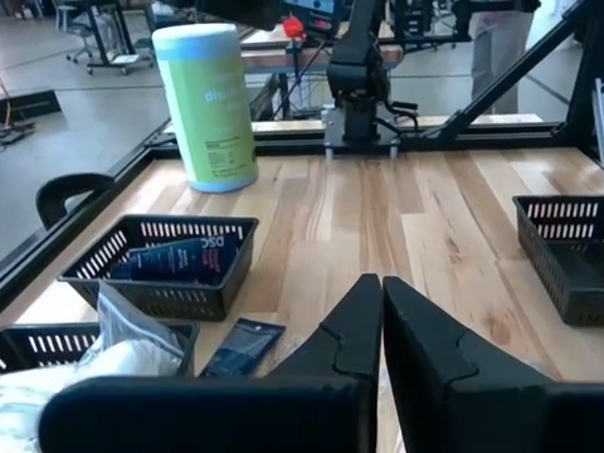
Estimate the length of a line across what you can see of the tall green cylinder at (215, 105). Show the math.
Physical size ≈ 10.6 cm
Edges: (170, 115), (247, 99)
Size in pixels = √((247 − 170)² + (115 − 99)²) = 79 px
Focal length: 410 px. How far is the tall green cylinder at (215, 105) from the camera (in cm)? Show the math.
Distance from the camera = focal length × physical size / size in pixels = 410 × 10.6 / 79 = 55.0 cm
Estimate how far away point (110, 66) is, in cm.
506.8
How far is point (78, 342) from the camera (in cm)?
30.7
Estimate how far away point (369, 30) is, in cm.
61.0
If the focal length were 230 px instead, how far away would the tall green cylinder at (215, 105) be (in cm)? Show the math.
Distance from the camera = focal length × physical size / size in pixels = 230 × 10.6 / 79 = 30.9 cm
